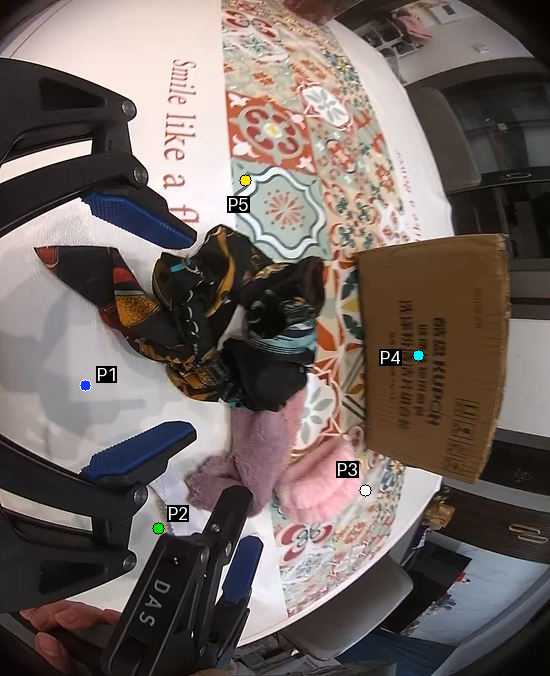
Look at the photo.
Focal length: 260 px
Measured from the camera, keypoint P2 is 16.0 cm away.
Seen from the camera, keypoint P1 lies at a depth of 13.6 cm.
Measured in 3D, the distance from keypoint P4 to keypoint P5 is 21.6 cm.
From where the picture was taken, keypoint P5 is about 18.7 cm away.
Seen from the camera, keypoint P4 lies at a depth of 20.9 cm.
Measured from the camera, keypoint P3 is 31.0 cm away.
